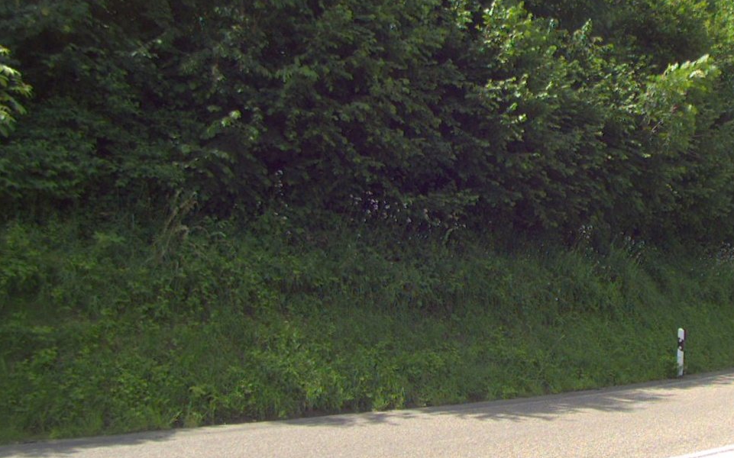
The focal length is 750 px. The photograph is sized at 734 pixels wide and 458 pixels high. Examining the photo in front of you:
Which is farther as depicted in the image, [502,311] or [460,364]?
[502,311]

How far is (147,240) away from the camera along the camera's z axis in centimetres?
1227

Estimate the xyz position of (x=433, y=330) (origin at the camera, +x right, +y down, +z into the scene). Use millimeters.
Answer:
(1225, 1773, 13606)

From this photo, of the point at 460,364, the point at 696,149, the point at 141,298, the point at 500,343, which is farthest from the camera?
the point at 696,149

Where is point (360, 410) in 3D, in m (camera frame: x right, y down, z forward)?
(-0.08, 2.47, 10.52)

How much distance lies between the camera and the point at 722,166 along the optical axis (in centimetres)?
2321

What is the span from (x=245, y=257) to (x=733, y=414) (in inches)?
304

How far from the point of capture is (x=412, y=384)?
1226 cm

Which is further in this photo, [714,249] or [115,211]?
[714,249]

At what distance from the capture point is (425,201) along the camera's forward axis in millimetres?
15009

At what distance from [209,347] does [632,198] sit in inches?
503

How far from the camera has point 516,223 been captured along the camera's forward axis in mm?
18057

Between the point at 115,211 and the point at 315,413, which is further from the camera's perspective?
the point at 115,211

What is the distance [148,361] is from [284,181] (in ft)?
15.4

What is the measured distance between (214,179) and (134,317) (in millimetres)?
3346

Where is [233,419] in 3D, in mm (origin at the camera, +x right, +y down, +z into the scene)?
(-1704, 2350, 9620)

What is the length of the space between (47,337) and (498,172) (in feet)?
32.0

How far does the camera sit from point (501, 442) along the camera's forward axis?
321 inches

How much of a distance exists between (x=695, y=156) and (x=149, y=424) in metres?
18.8

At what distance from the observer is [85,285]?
1070 cm

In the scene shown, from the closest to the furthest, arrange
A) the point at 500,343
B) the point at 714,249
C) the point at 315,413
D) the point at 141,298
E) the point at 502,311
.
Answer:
the point at 315,413
the point at 141,298
the point at 500,343
the point at 502,311
the point at 714,249

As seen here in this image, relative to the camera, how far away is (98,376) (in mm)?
9786

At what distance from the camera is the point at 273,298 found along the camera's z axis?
12.2 m
